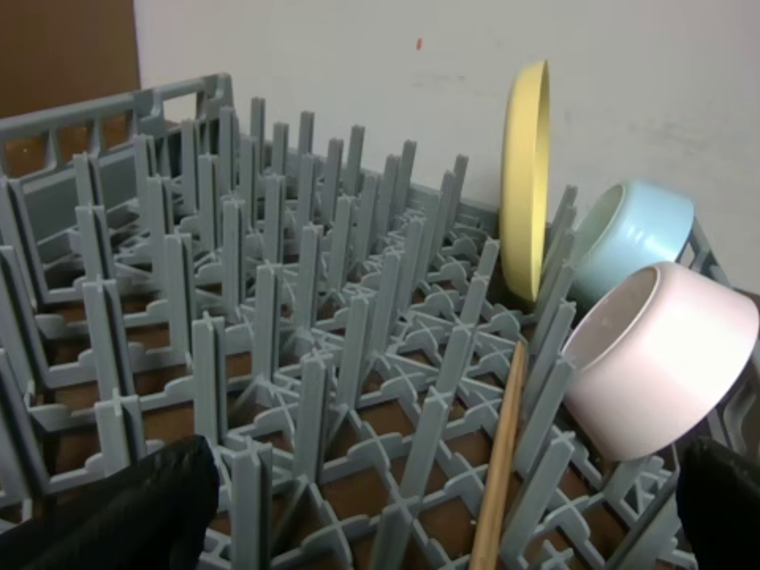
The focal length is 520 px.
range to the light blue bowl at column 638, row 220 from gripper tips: 31.6 centimeters
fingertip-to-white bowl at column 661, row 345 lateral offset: right 10.5 centimeters
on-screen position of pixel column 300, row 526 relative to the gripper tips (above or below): below
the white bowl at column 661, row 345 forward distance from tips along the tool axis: 13.7 centimeters
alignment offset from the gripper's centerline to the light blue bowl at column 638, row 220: right 14.1 centimeters; down 4.7 centimeters
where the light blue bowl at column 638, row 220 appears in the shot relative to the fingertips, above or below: above
